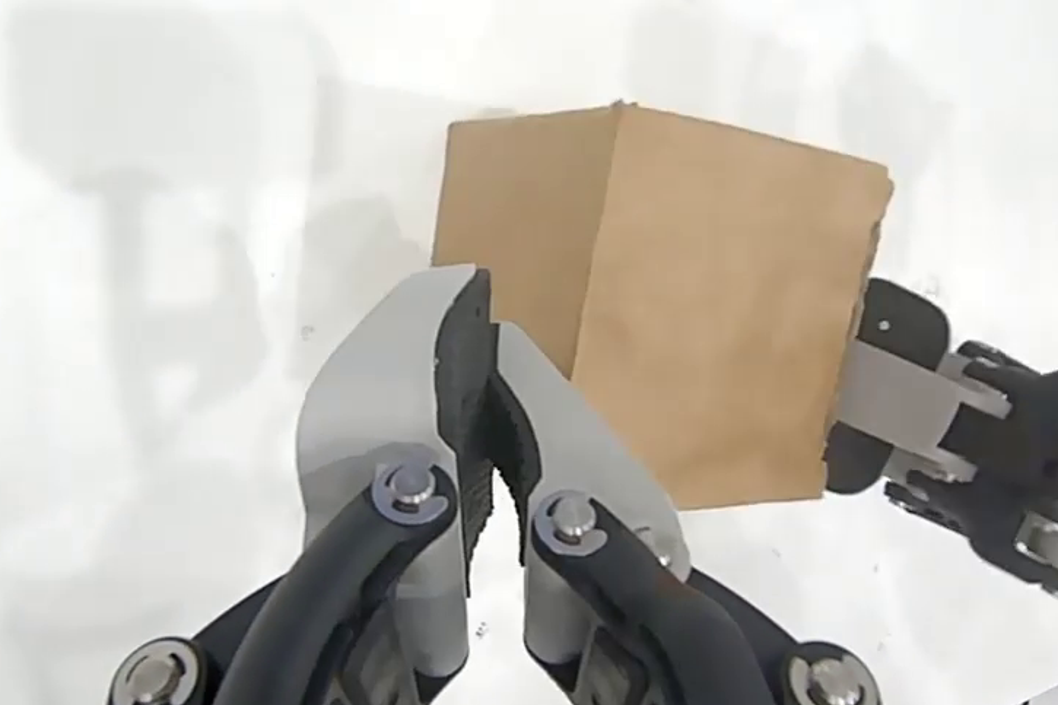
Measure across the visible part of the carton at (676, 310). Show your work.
Physical size ≈ 10.6 cm
Endpoints: (434, 255), (845, 349)
Size in pixels = sqrt((845 - 434)^2 + (349 - 255)^2) = 422 px
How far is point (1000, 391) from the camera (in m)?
0.159
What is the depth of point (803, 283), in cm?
15.6
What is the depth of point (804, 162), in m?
0.147
